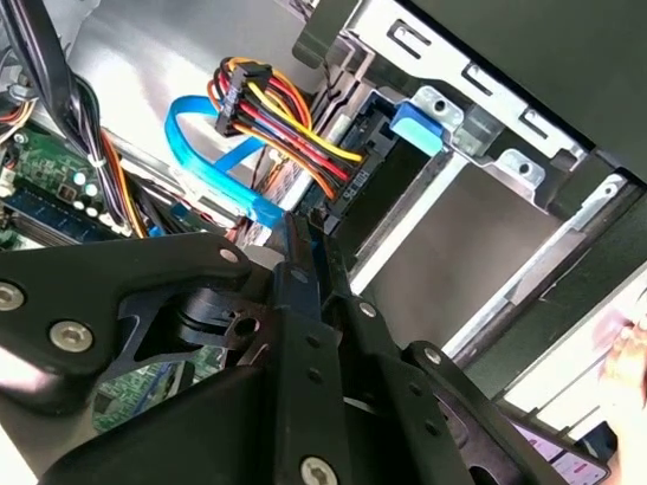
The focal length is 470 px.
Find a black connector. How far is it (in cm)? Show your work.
Location: (250, 71)
Edges: (225, 135), (257, 62)
Apparent size = √((257 - 225)² + (135 - 62)²) = 80 px
Actual size ≈ 2.5 cm
Distance = focal length × actual size / apparent size = 470 × 2.5 / 80 = 14.7 cm
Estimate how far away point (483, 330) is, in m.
0.17
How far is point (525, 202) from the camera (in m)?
0.20
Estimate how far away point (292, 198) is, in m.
0.17
